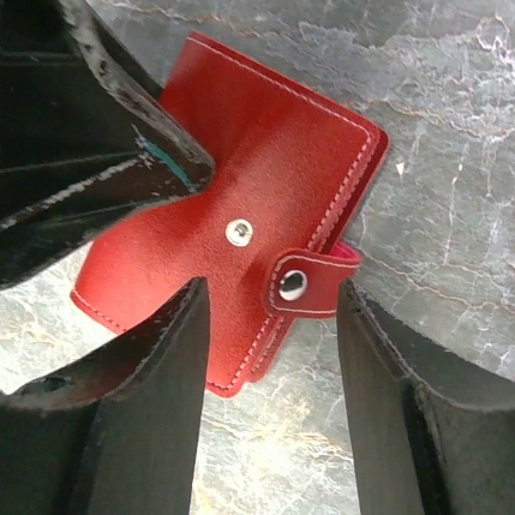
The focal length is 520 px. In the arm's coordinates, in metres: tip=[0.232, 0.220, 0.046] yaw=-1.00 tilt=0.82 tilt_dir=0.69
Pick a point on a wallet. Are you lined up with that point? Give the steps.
Wallet: at (247, 235)
Where the gripper would land if it went straight down: (280, 276)
Offset right in the image: about -0.011 m
Offset up in the image: about 0.012 m
Image right, in the arm's axes = (cos(yaw), sin(yaw)) = (cos(-1.00), sin(-1.00)) = (0.540, -0.841)
Image up, in the arm's axes = (-sin(yaw), cos(yaw)) = (0.841, 0.540)
Move = offset right * image right + offset up * image up = -0.011 * (0.540, -0.841) + 0.012 * (0.841, 0.540) = (0.004, 0.016) m
New position = tip + move = (0.232, 0.220) + (0.004, 0.016) = (0.236, 0.236) m
Length of the move = sqrt(0.004^2 + 0.016^2) = 0.016 m
Lined up (within 0.02 m)? 0.016 < 0.02, so yes
